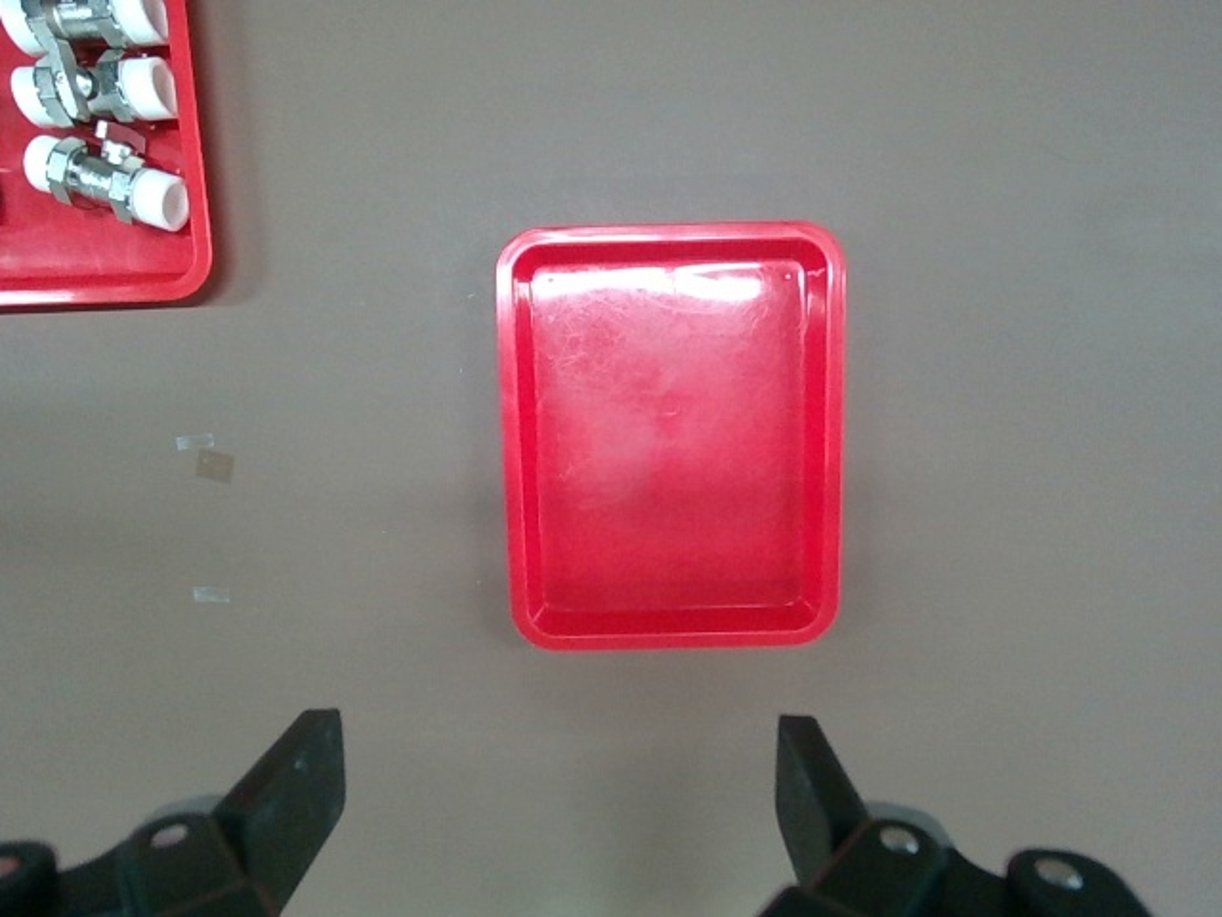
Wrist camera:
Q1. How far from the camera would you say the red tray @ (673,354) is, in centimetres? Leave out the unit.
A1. 59.3

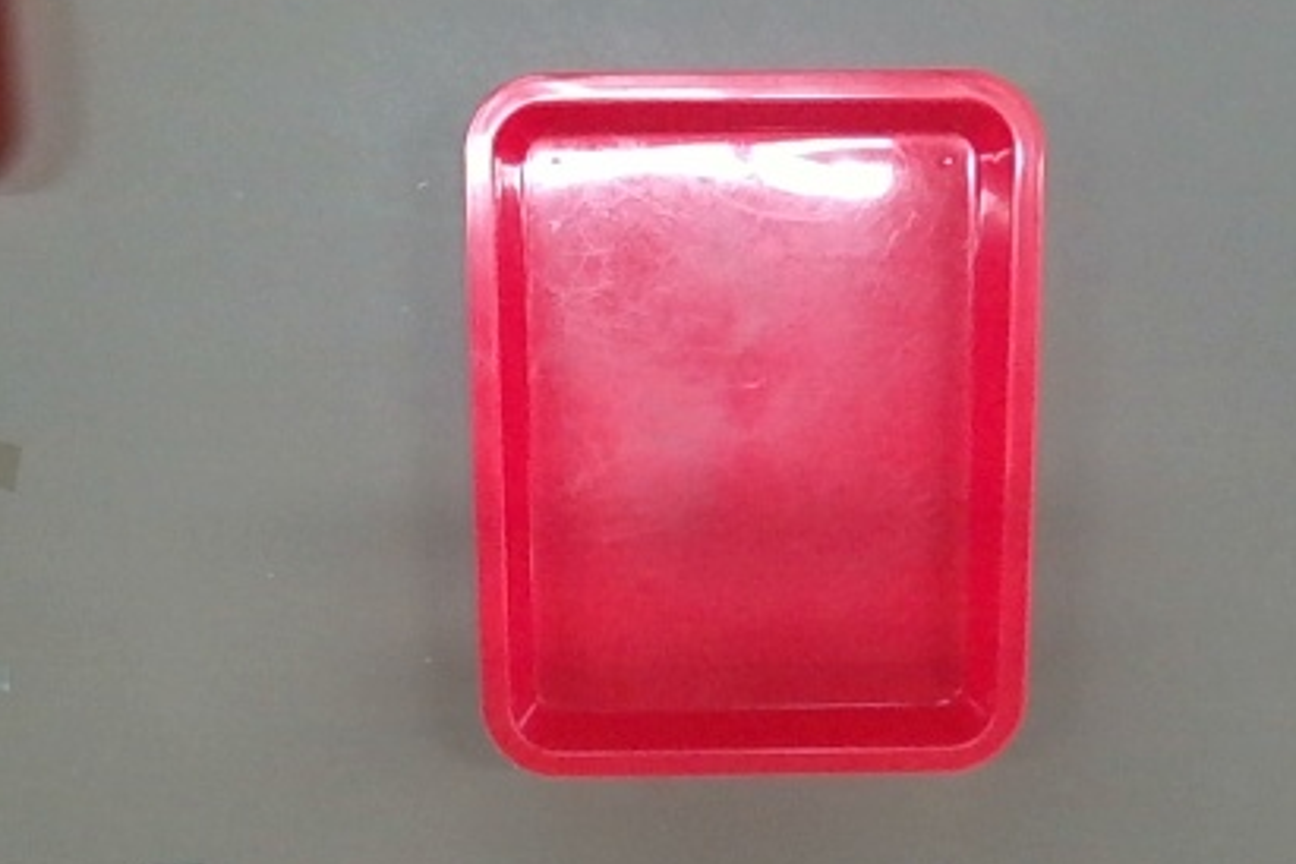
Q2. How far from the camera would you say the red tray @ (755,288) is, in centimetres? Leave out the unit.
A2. 59.1

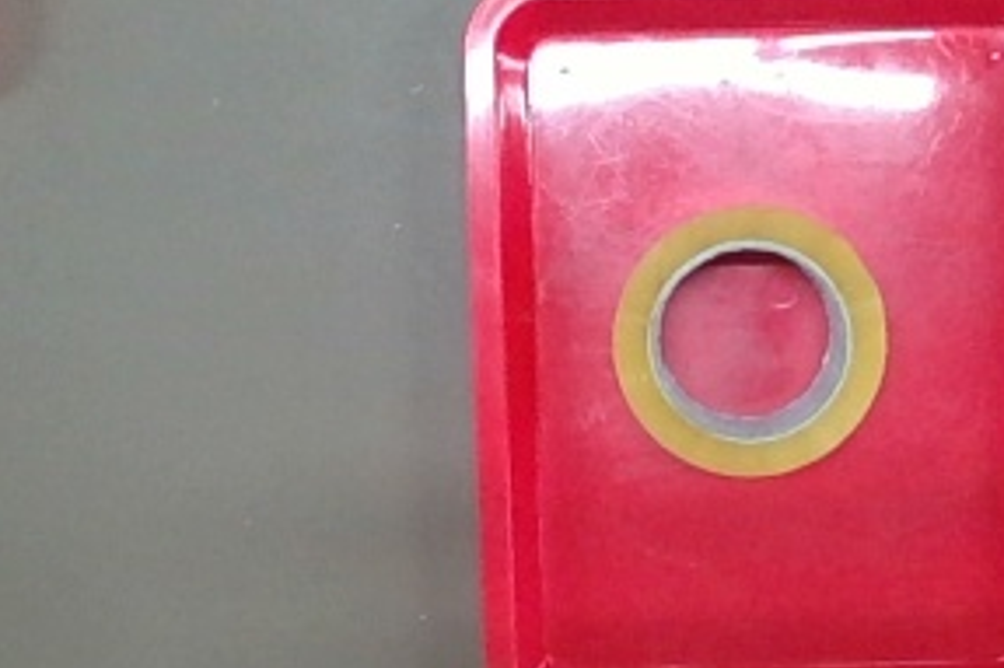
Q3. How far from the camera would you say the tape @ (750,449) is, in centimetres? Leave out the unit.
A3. 58.0

